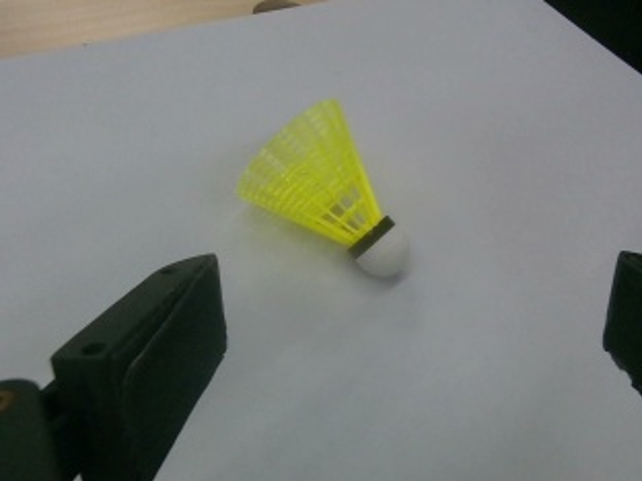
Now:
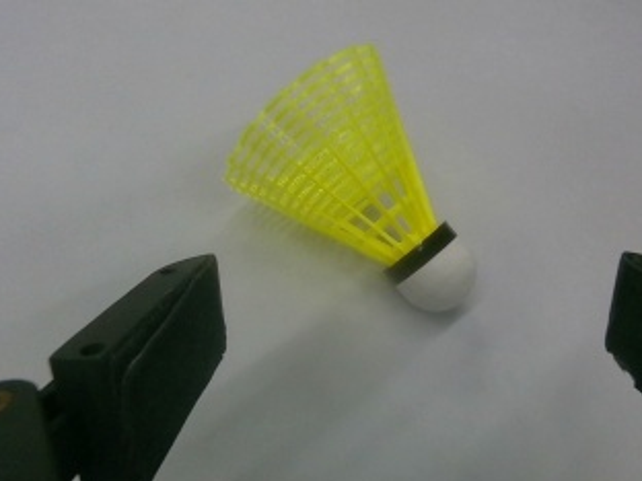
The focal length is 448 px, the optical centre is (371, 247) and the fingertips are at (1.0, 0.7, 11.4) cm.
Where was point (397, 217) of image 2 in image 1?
[354, 213]
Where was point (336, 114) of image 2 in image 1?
[312, 148]
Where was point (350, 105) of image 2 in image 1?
[321, 142]
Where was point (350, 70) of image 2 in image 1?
[320, 119]
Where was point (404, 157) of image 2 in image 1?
[358, 173]
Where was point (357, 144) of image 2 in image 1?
[326, 167]
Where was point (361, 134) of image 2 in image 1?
[328, 160]
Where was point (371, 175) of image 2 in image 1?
[335, 187]
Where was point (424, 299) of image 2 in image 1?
[375, 267]
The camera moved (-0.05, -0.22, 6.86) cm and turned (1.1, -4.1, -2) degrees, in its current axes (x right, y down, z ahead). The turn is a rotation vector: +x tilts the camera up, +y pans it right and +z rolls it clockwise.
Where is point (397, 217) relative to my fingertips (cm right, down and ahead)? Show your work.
In image 1: (354, 213)
Lens distortion: small
Without the rotation = (354, 213) rotated by (-1.1, 4.1, 2) degrees = (387, 222)
Shift in x = 387 − 397 = -10 px
Pixels from centre = 387 − 371 = 16 px
Depth = (focal length × move right − pixels from centre × move ahead) ÷ shift = (448 × (-0.05) − 16 × 6.86) ÷ (-10) = (-22.4 − 109.76) ÷ (-10) = -132.16 ÷ (-10) = 13.2 cm
Right of the camera = (x − centre x) × depth ÷ focal length = (397 − 371) × 13.2 ÷ 448 = 0.8 cm
Down from the camera = (y − centre y) × depth ÷ focal length = (217 − 247) × 13.2 ÷ 448 = -0.9 cm
From the fingertips = (right, down, depth) − fingertips = (0.8, -0.9, 13.2) − (1.0, 0.7, 11.4) = (-0.2, -1.6, 1.8) cm
Would the fingertips close on that exact spot? no
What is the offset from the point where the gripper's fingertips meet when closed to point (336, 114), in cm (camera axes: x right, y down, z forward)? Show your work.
In image 1: (312, 148)
Lens distortion: small
Without the rotation = (312, 148) rotated by (-1.1, 4.1, 2) degrees = (348, 156)
Shift in y = 156 − 114 = 42 px
Pixels from centre = 156 − 247 = -91 px
Depth = (focal length × move down − pixels from centre × move ahead) ÷ shift = (448 × (-0.22) − (-91) × 6.86) ÷ 42 = (-98.56 − (-624.26)) ÷ 42 = 525.7 ÷ 42 = 12.5 cm
Right of the camera = (x − centre x) × depth ÷ focal length = (336 − 371) × 12.5 ÷ 448 = -1.0 cm
Down from the camera = (y − centre y) × depth ÷ focal length = (114 − 247) × 12.5 ÷ 448 = -3.7 cm
From the fingertips = (right, down, depth) − fingertips = (-1.0, -3.7, 12.5) − (1.0, 0.7, 11.4) = (-2.0, -4.4, 1.1) cm
Would the fingertips close on that exact spot? no
